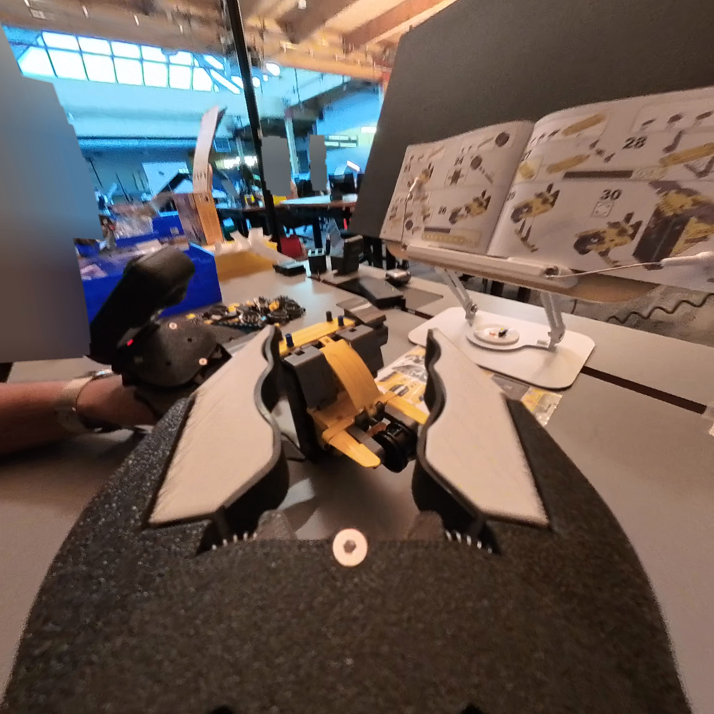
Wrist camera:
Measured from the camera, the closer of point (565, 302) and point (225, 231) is point (565, 302).
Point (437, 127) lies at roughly 0.384 m from the camera.
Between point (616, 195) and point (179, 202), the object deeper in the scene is point (179, 202).
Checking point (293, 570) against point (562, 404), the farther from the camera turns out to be point (562, 404).
